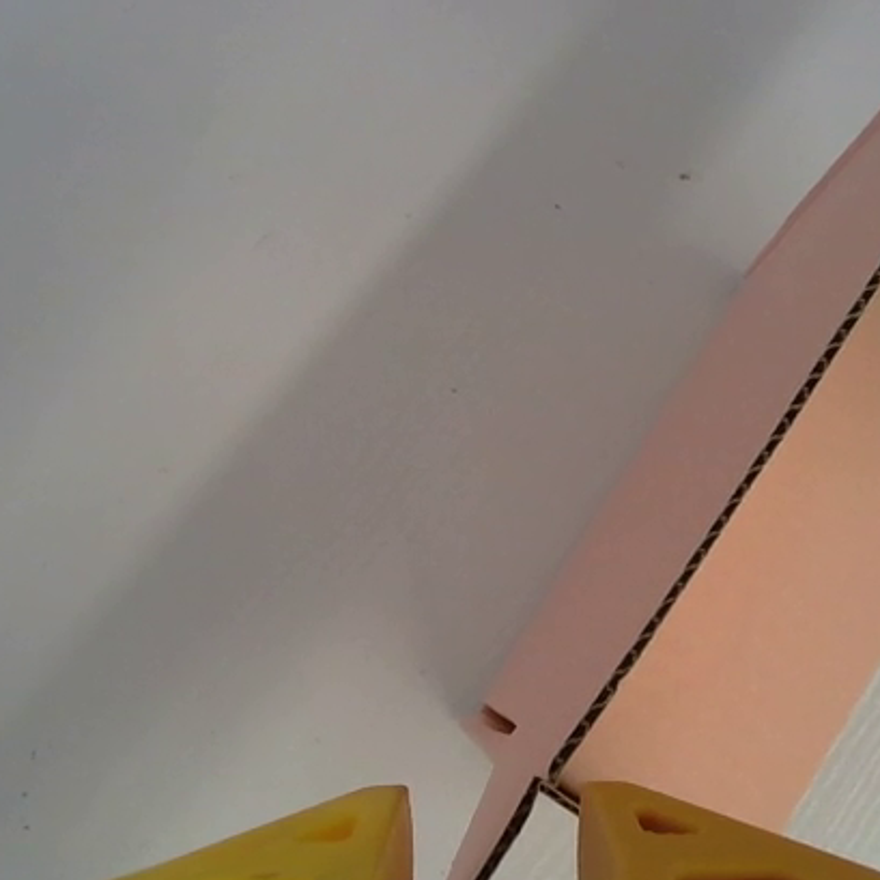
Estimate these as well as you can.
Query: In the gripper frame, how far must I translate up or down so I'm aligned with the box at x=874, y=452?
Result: 0.8 in up.
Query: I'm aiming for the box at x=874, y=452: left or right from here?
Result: Right.
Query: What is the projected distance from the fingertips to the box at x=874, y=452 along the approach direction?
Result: 2.3 in.
